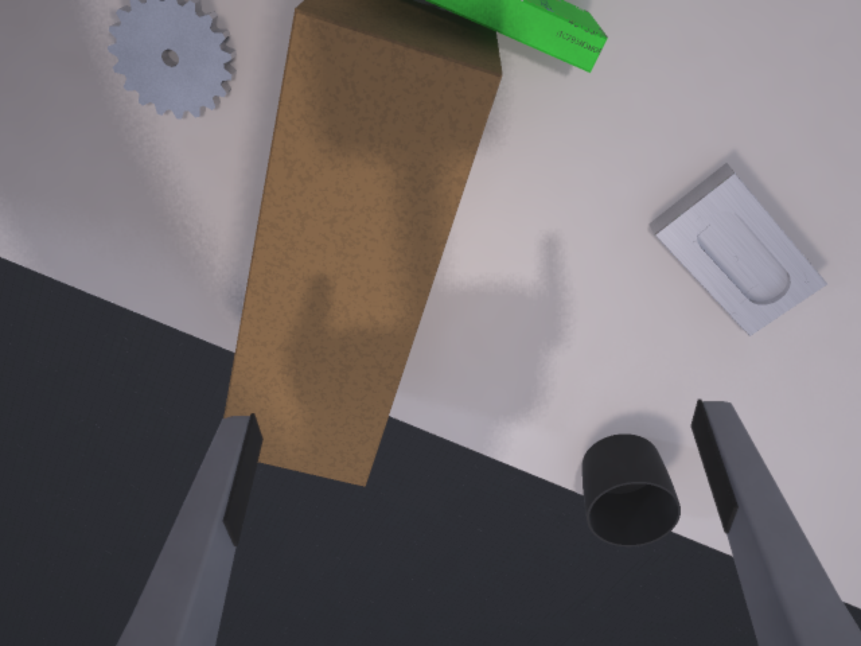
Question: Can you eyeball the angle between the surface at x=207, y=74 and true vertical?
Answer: 90°

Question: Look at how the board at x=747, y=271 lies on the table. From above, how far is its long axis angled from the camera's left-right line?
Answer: 44°

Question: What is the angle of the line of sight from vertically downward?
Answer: 33°

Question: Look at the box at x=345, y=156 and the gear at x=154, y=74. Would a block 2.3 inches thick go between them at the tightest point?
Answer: no

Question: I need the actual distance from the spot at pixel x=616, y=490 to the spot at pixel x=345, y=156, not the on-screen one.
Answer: 10.4 inches

